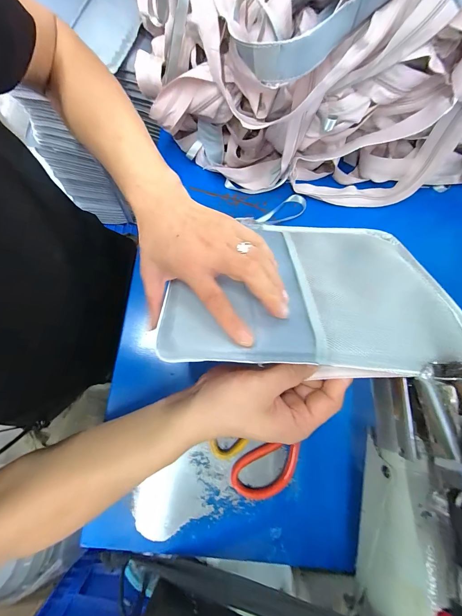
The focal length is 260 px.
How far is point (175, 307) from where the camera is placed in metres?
0.26

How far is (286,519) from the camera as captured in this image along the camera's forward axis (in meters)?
0.32

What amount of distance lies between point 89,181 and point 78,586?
3.605 ft

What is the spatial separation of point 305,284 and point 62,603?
998 mm

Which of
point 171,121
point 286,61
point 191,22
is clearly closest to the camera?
point 286,61

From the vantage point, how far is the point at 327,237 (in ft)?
1.19

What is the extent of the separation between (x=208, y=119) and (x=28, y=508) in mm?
498

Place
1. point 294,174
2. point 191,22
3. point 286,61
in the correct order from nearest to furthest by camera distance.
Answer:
point 286,61 → point 191,22 → point 294,174

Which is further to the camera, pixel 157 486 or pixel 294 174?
pixel 294 174

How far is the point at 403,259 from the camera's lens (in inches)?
13.15

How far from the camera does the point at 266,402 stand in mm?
226

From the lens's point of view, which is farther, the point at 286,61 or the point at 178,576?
the point at 178,576

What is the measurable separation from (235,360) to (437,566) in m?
0.21

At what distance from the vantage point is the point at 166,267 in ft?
0.84

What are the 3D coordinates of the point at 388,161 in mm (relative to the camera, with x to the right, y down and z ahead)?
(246, -236, 422)

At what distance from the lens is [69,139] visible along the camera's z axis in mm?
520

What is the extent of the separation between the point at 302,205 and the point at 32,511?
491 millimetres

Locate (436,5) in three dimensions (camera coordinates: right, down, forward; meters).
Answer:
(0.201, -0.301, 0.257)

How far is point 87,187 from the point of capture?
2.271ft

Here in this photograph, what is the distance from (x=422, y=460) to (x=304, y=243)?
0.25m

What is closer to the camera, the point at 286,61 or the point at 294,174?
the point at 286,61

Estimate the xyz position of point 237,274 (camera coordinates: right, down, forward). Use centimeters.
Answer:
(0.4, -3.1, 22.8)

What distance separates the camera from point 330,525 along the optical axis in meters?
0.32
